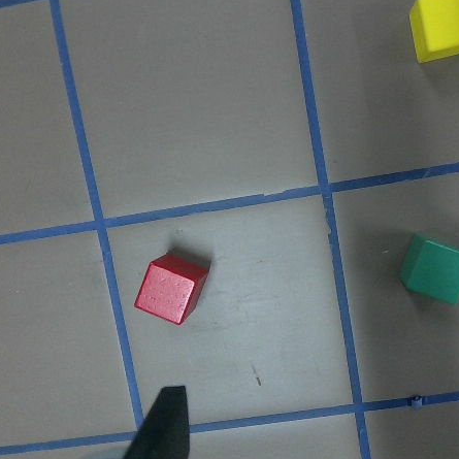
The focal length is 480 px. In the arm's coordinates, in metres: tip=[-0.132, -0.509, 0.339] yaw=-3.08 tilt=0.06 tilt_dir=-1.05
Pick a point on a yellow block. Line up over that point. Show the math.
Yellow block: pixel (445, 17)
Spot straight below the gripper: (316, 258)
Gap right in the picture ≈ 0.116 m
Gap up in the picture ≈ 0.219 m
Picture right, in the arm's axes = (cos(yaw), sin(yaw)) = (cos(-3.08), sin(-3.08)) = (-0.998, -0.062)
Picture up, in the arm's axes = (-sin(yaw), cos(yaw)) = (0.062, -0.998)
Move = gap right * picture right + gap up * picture up = 0.116 * (-0.998, -0.062) + 0.219 * (0.062, -0.998) = (-0.102, -0.226) m
Goal = tip + move = (-0.132, -0.509) + (-0.102, -0.226) = (-0.234, -0.735) m
Length of the move = sqrt((-0.102)^2 + (-0.226)^2) = 0.248 m
Lined up before the move (within 0.02 m)? 0.248 >= 0.02, so no
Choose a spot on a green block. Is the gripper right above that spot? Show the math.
Green block: pixel (435, 271)
Spot straight below the gripper: (316, 258)
Gap right in the picture ≈ 0.109 m
Gap up in the picture ≈ -0.007 m
Picture right, in the arm's axes = (cos(yaw), sin(yaw)) = (cos(-3.08), sin(-3.08)) = (-0.998, -0.062)
Picture up, in the arm's axes = (-sin(yaw), cos(yaw)) = (0.062, -0.998)
Move = gap right * picture right + gap up * picture up = 0.109 * (-0.998, -0.062) + (-0.007) * (0.062, -0.998) = (-0.109, 0.000) m
Goal = tip + move = (-0.132, -0.509) + (-0.109, 0.000) = (-0.241, -0.509) m
Length of the move = sqrt((-0.109)^2 + 0.000^2) = 0.109 m
Lined up (within 0.02 m)? 0.109 >= 0.02, so no
